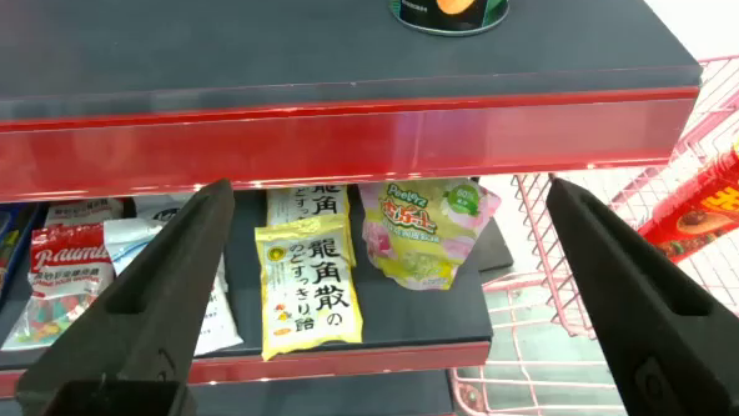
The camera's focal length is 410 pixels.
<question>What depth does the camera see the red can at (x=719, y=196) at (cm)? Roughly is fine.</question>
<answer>Approx. 42cm.</answer>
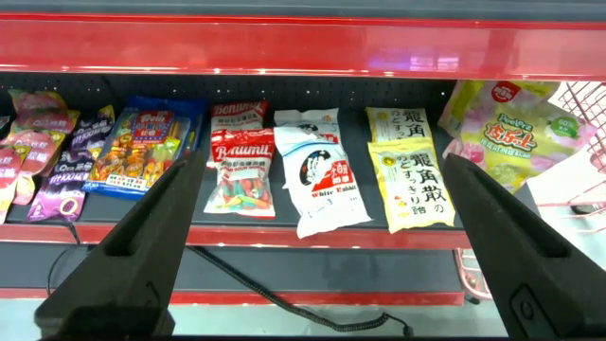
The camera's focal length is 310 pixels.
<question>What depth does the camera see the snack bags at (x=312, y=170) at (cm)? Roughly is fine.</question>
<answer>Approx. 56cm.</answer>
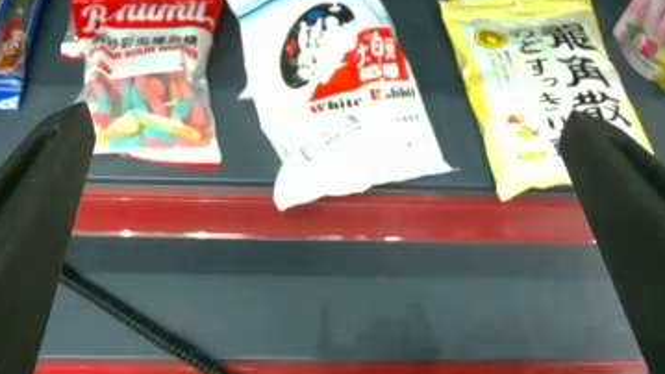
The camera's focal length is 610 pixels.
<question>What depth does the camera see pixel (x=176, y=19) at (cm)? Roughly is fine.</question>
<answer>Approx. 48cm.</answer>
